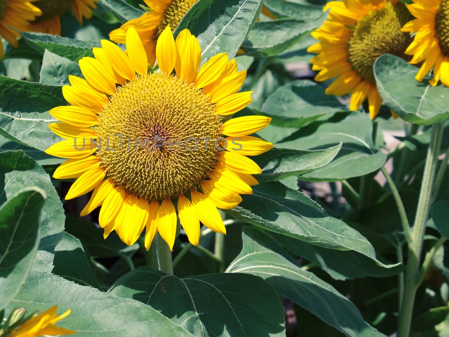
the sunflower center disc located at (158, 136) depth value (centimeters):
71.0
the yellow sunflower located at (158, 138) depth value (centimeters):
70.8
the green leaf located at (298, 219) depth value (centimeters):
69.5
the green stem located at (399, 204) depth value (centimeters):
88.8
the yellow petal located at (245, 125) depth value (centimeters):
69.8
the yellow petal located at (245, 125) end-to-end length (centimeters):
4.2
